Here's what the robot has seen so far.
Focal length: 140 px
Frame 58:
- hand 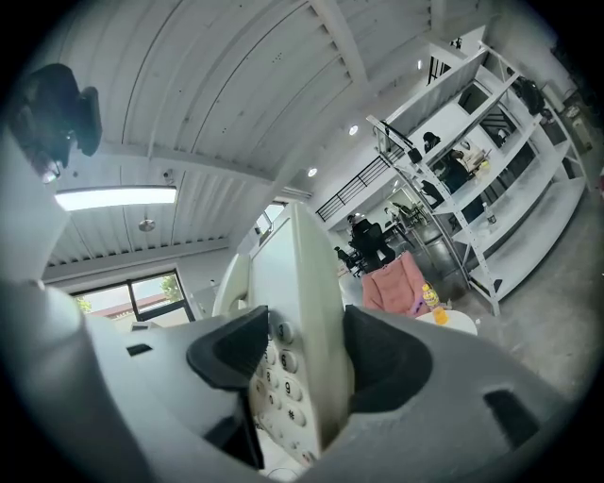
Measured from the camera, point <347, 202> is 7.00 m away.
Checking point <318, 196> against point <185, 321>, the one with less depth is point <185, 321>.
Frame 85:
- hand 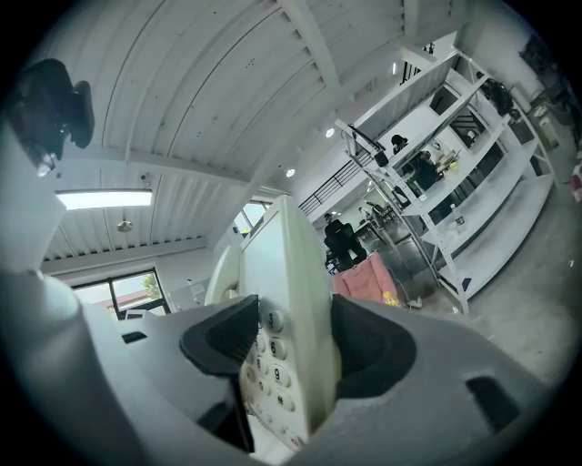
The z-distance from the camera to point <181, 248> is 2.34 m.
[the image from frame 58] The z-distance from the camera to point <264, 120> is 1.32 m.
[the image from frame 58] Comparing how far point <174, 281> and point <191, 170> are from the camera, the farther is point <174, 281>.
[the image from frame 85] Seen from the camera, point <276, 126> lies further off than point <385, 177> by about 0.62 m.
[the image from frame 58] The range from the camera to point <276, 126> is 1.47 m.
